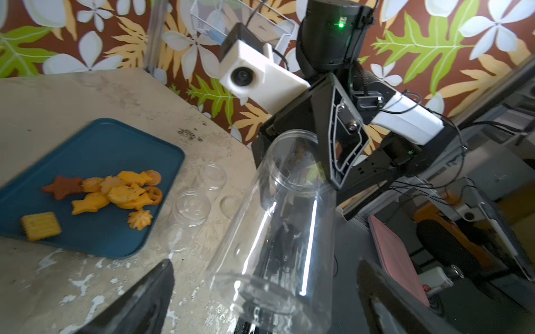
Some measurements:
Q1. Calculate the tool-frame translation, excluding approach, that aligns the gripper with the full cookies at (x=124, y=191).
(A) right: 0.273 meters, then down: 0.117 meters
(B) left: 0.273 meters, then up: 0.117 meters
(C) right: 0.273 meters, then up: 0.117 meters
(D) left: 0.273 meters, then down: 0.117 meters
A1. D

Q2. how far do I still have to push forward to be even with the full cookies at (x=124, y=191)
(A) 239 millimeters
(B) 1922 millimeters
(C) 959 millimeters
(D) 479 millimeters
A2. A

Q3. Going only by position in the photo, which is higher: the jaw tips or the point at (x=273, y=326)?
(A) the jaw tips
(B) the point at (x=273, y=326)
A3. A

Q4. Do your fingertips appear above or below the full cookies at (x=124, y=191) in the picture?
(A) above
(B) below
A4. B

